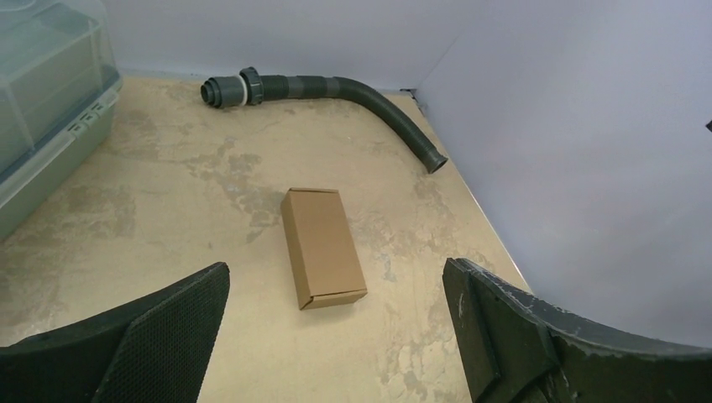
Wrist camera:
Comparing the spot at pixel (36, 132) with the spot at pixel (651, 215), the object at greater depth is the spot at pixel (651, 215).
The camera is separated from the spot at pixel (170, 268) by 471 millimetres.
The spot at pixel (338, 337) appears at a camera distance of 533 millimetres.
